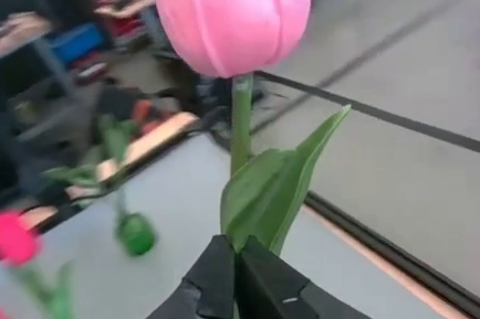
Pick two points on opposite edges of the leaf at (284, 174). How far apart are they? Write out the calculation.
Actual size ≈ 2.0 cm
Opposite edges: (252, 158), (308, 186)
Apparent size = √((308 − 252)² + (186 − 158)²) = 63 px
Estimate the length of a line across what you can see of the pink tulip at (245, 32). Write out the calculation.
Actual size ≈ 3.6 cm
Opposite edges: (166, 32), (303, 32)
Apparent size = 303 − 166 = 137 px
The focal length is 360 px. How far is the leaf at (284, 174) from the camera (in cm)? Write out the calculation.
Distance = focal length × actual size ÷ apparent size = 360 × 2.0 ÷ 63 = 11.4 cm
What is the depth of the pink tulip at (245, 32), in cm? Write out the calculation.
Distance = focal length × actual size ÷ apparent size = 360 × 3.6 ÷ 137 = 9.5 cm
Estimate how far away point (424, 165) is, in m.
1.626
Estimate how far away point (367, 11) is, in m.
2.996
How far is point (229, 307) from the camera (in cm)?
6.4
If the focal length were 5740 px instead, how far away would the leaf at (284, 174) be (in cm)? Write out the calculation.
Distance = focal length × actual size ÷ apparent size = 5740 × 2.0 ÷ 63 = 182.2 cm
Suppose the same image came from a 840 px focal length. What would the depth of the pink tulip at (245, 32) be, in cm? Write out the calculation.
Distance = focal length × actual size ÷ apparent size = 840 × 3.6 ÷ 137 = 22.1 cm
